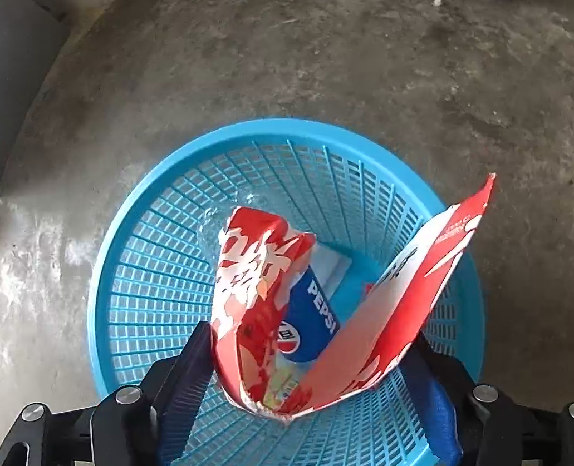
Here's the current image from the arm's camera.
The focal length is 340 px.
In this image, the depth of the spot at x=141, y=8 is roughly 70.7 centimetres.
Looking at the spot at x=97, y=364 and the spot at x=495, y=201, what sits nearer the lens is the spot at x=97, y=364.
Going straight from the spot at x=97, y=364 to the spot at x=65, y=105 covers 75.7 centimetres.
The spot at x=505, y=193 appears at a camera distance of 35.8 centimetres.
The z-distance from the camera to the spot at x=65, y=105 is 68.5 centimetres.
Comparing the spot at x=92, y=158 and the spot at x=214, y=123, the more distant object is the spot at x=92, y=158.
